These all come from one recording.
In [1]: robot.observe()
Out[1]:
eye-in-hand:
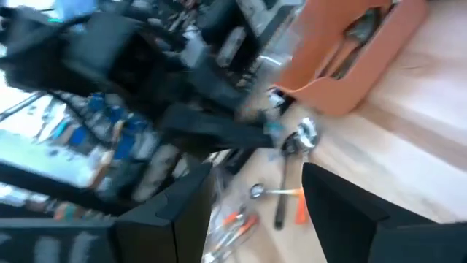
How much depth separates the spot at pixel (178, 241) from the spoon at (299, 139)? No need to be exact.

Around 42 cm

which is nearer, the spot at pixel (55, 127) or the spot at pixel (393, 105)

The spot at pixel (393, 105)

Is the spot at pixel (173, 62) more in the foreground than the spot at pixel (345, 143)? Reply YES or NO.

YES

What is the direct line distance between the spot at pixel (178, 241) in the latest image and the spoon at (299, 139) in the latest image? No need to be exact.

Around 45 cm

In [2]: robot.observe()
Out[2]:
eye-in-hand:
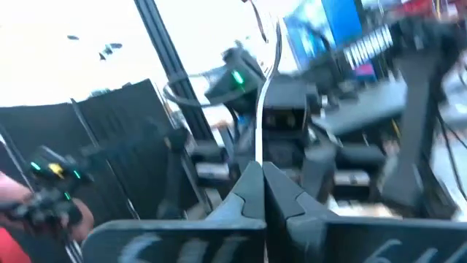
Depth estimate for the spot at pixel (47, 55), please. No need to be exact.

Around 205 cm

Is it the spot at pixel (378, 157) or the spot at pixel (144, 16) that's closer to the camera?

The spot at pixel (378, 157)

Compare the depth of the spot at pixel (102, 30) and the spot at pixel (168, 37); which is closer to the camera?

The spot at pixel (168, 37)

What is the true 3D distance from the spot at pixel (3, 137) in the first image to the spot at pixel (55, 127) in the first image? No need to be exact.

Around 60 cm

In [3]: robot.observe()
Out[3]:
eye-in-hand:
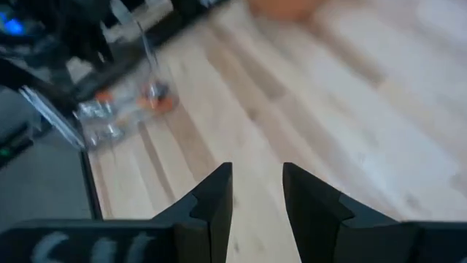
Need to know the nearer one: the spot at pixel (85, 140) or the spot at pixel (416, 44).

The spot at pixel (416, 44)

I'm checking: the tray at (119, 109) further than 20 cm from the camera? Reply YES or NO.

YES

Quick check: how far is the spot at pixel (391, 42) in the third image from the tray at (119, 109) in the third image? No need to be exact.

Around 52 cm

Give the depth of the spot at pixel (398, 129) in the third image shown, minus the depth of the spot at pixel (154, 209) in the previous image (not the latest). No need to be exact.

-244 cm

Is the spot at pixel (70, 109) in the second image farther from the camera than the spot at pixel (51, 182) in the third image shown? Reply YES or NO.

YES

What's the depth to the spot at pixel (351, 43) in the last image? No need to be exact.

Around 39 cm

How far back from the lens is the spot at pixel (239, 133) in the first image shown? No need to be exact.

Around 16 cm

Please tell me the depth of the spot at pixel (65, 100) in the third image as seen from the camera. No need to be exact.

Around 53 cm

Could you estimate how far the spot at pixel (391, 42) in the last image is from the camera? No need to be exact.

Around 37 cm

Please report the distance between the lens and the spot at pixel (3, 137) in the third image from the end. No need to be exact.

Around 327 cm

